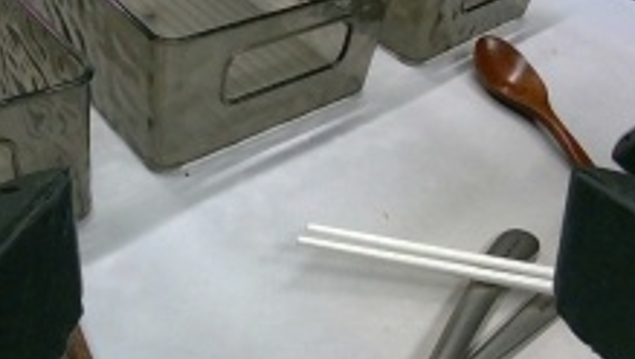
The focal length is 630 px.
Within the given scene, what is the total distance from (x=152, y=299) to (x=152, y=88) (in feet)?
0.30

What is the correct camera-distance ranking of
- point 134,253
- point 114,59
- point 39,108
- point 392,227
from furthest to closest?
point 392,227, point 114,59, point 134,253, point 39,108

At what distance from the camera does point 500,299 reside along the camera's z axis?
28.8cm

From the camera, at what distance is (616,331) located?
3.50 inches

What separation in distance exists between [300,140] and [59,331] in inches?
10.23

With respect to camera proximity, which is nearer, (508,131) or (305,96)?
(305,96)

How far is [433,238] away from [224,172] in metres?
0.11

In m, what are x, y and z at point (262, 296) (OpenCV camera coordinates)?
(-0.024, 0.049, 0.264)

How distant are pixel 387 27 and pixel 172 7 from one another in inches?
5.69

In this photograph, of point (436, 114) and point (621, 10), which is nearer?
point (436, 114)

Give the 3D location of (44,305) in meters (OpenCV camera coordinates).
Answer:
(-0.036, 0.017, 0.081)

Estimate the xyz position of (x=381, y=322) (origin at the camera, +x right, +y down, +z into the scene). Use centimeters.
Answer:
(2.6, 6.0, 26.7)

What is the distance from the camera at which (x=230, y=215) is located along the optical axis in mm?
292

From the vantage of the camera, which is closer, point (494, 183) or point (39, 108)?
point (39, 108)

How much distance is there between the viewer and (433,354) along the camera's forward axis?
0.25 meters

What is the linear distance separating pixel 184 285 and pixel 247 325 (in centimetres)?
3.2

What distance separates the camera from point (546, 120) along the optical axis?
385 mm

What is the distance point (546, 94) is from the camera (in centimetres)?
40.0

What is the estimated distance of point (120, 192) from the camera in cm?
28.8

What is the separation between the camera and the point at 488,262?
29.2cm

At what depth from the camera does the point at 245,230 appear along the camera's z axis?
28.8cm

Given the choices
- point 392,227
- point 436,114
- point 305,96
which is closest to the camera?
point 392,227

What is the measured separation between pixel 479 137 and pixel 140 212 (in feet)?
0.67
